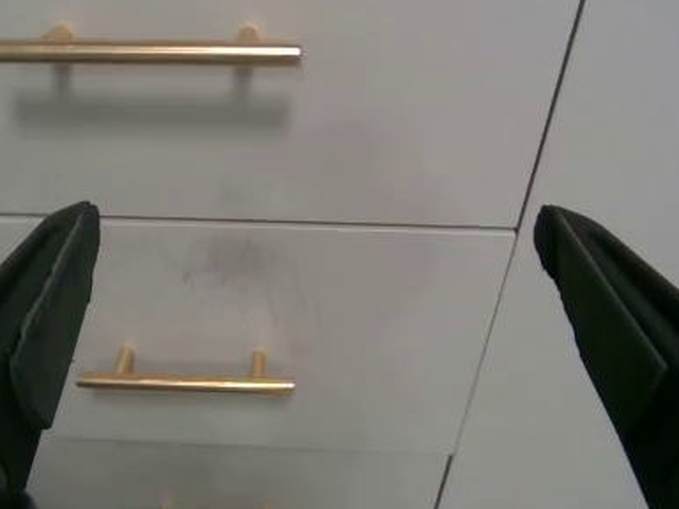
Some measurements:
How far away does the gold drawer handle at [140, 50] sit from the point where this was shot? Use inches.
11 inches.
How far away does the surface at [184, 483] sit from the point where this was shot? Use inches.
23 inches.
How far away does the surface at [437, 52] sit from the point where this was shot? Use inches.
12 inches.
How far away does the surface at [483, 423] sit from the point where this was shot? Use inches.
20 inches.
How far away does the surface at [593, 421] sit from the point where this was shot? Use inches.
20 inches.
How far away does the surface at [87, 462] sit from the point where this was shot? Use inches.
22 inches.
